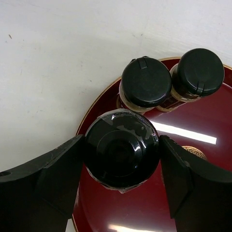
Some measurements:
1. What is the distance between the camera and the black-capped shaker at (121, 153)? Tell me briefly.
Roughly 12.5 centimeters.
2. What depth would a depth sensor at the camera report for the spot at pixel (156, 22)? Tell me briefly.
Around 27.2 centimeters.
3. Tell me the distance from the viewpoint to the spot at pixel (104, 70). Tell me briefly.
Looks like 25.9 centimeters.
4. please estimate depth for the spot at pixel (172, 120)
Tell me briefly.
Somewhere near 25.4 centimeters.
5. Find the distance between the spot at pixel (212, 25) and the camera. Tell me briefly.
The camera is 27.7 centimeters from the spot at pixel (212, 25).
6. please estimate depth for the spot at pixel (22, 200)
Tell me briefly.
Roughly 6.5 centimeters.
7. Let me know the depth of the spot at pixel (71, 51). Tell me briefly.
It's roughly 25.9 centimeters from the lens.
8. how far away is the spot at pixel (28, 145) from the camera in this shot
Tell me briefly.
It's about 24.2 centimeters away.
